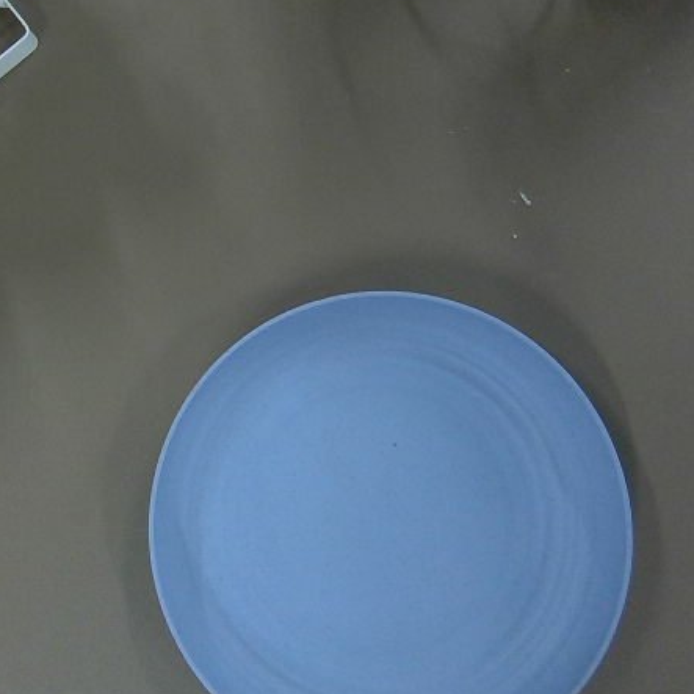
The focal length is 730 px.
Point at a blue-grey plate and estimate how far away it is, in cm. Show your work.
Location: (390, 498)
Endpoints: (151, 496), (628, 496)
Span in the image = 628 − 151 = 477 px
True span ≈ 22.8 cm
Depth = focal length × true span ÷ span in the image = 730 × 22.8 ÷ 477 = 34.9 cm
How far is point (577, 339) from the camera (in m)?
0.371
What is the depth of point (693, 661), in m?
0.354
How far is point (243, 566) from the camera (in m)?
0.368
